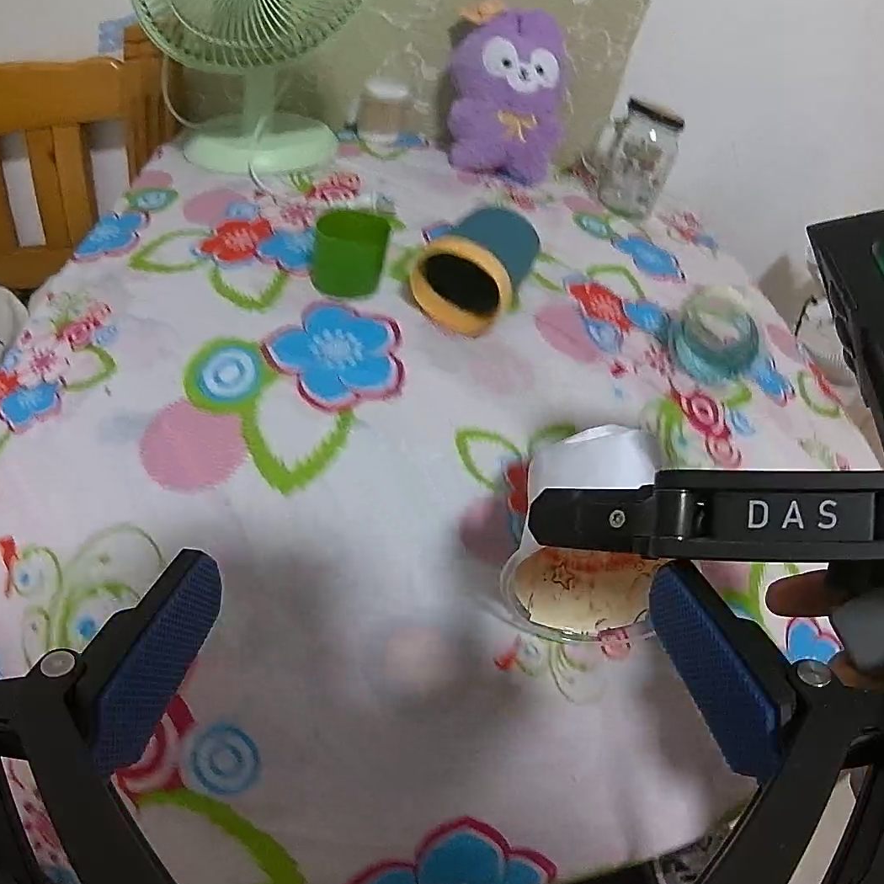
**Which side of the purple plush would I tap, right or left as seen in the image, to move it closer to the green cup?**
right

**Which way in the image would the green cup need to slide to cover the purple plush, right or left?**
right

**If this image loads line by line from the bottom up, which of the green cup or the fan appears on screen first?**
the green cup

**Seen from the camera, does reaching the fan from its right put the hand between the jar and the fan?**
yes

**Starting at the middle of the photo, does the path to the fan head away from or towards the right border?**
away from

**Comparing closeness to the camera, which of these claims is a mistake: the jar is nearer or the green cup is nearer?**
the jar is nearer

